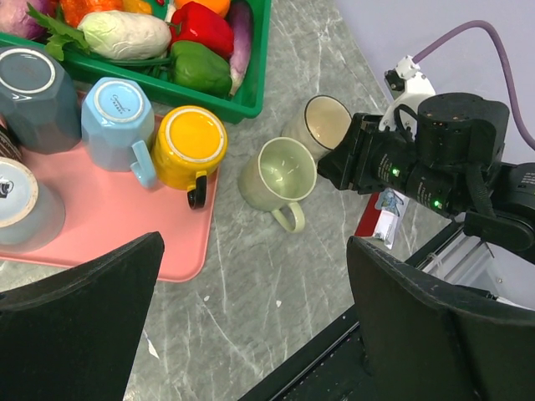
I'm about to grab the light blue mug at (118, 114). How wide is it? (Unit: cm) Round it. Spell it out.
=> Seven centimetres.
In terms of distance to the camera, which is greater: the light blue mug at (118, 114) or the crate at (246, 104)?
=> The crate.
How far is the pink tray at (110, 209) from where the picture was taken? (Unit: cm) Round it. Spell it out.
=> Forty-one centimetres.
